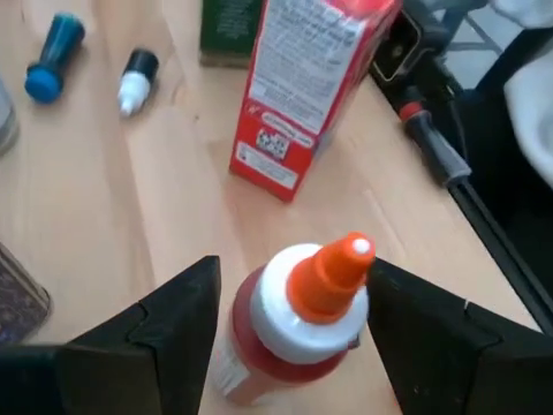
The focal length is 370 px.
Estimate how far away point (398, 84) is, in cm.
27.8
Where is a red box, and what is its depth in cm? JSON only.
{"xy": [308, 84], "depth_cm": 15.0}
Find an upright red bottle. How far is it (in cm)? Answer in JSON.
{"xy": [288, 311], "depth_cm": 8.8}
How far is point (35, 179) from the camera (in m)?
0.195
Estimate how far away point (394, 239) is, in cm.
22.1
